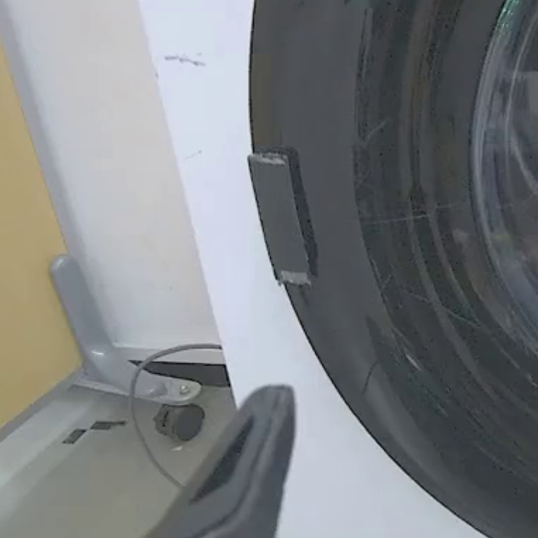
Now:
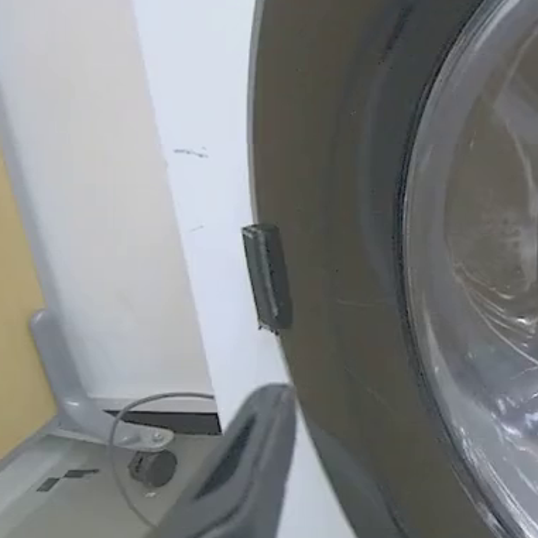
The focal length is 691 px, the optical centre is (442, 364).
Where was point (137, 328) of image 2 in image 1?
[160, 275]
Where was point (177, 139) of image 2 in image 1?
[168, 43]
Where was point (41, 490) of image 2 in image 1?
[67, 442]
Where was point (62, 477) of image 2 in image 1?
[89, 429]
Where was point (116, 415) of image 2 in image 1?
[140, 366]
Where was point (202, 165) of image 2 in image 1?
[199, 76]
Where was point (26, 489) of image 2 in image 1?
[51, 440]
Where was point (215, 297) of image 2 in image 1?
[220, 237]
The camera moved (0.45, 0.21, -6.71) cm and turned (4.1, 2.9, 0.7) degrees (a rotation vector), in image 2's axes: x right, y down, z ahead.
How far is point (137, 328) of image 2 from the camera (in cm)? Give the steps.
In image 1: (160, 275)
Lens distortion: small
With the camera's turn undone = (160, 275) rotated by (-4.1, -2.9, -0.7) degrees = (120, 327)
Disparity in x = 120 − 137 = -17 px
Pixels from centre = 120 − 442 = -322 px
Depth = (focal length × move right − pixels from centre × move ahead) ÷ disparity = (691 × 0.45 − (-322) × (-6.71)) ÷ (-17) = (310.95 − 2160.62) ÷ (-17) = -1849.67 ÷ (-17) = 108.8 cm
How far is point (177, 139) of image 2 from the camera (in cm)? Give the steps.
In image 1: (168, 43)
Lens distortion: small
With the camera's turn undone = (168, 43) rotated by (-4.1, -2.9, -0.7) degrees = (132, 99)
Disparity in x = 132 − 177 = -45 px
Pixels from centre = 132 − 442 = -310 px
Depth = (focal length × move right − pixels from centre × move ahead) ÷ disparity = (691 × 0.45 − (-310) × (-6.71)) ÷ (-45) = (310.95 − 2080.1) ÷ (-45) = -1769.15 ÷ (-45) = 39.3 cm
